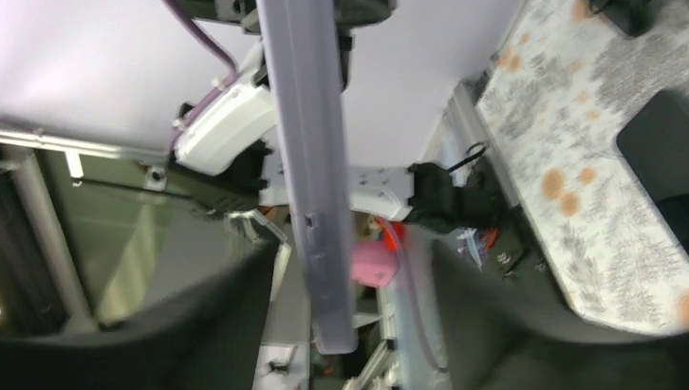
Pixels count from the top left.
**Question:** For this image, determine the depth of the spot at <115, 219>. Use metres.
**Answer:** roughly 3.335 m

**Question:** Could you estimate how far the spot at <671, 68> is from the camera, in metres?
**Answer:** roughly 0.357 m

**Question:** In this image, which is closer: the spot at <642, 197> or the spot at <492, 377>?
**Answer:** the spot at <492, 377>

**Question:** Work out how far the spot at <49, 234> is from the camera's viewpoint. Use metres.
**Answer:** roughly 3.165 m

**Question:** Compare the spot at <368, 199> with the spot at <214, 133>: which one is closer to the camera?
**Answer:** the spot at <214, 133>

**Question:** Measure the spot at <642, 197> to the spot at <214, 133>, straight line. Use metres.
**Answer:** roughly 0.411 m

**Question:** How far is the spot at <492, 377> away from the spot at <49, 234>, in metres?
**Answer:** roughly 3.836 m

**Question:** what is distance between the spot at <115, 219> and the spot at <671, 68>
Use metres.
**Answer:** roughly 3.682 m

